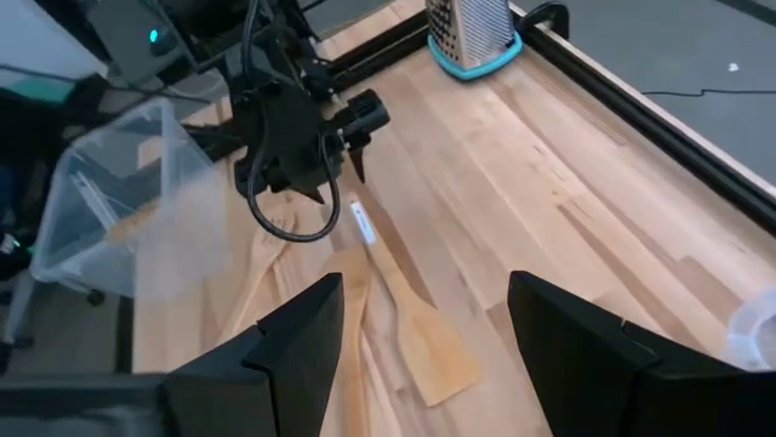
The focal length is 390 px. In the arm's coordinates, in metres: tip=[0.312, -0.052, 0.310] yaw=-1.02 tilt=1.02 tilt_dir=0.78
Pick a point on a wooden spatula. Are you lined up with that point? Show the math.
Wooden spatula: pixel (440, 359)
Spot straight below the gripper: (531, 432)
Error right in the image ≈ -0.079 m
Error up in the image ≈ 0.071 m
Image right, in the arm's axes = (cos(yaw), sin(yaw)) = (cos(-1.02), sin(-1.02)) = (0.523, -0.852)
Image up, in the arm's axes = (-sin(yaw), cos(yaw)) = (0.852, 0.523)
Move = error right · image right + error up · image up = -0.079 · (0.523, -0.852) + 0.071 · (0.852, 0.523) = (0.019, 0.104) m
Goal = tip + move = (0.312, -0.052) + (0.019, 0.104) = (0.331, 0.052) m
Length of the move = √(0.019² + 0.104²) = 0.106 m
Lined up (within 0.02 m)? 0.106 ≥ 0.02, so no
